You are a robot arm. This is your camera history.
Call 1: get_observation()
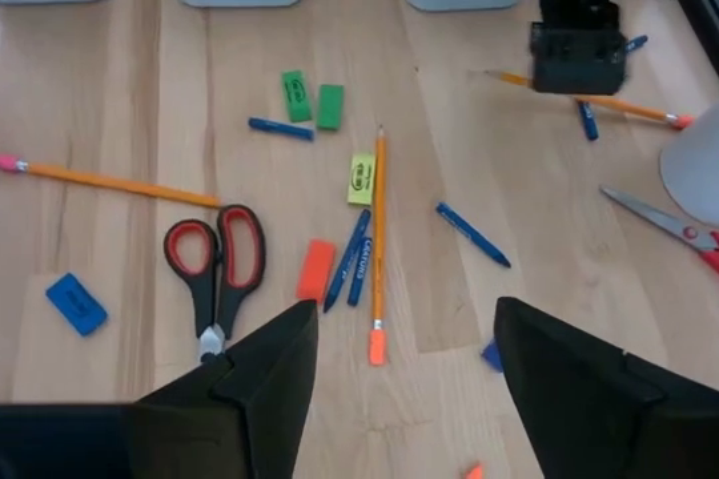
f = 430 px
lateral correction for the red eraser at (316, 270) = left
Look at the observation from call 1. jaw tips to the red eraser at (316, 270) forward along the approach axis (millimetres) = 202
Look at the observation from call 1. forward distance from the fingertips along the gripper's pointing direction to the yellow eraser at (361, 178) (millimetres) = 257
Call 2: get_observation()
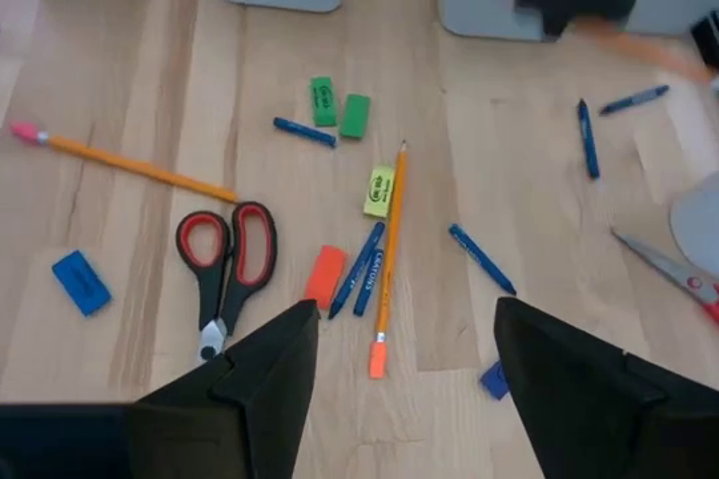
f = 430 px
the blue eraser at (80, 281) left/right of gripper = left
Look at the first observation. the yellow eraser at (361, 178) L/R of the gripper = left
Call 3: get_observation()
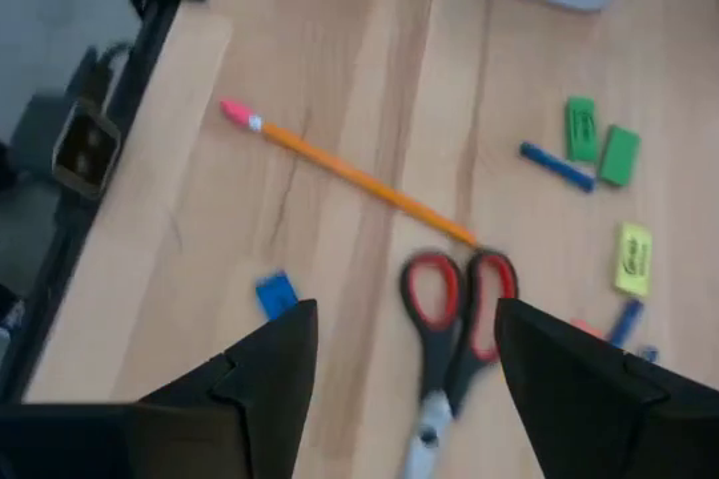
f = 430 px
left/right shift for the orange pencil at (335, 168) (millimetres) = left by 30
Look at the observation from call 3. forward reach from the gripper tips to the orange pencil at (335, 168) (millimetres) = 185
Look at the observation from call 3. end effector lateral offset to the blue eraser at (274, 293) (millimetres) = left by 64
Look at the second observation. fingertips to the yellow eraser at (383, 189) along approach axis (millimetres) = 257
